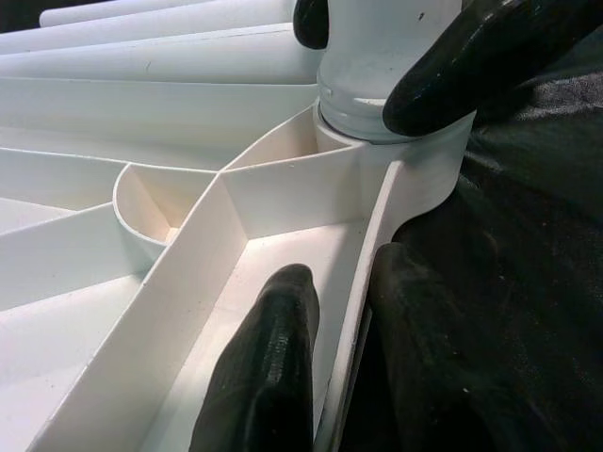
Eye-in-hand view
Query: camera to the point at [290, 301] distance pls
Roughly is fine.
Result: 7 cm
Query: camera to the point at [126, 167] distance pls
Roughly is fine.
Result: 15 cm
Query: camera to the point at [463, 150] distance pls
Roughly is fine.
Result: 13 cm
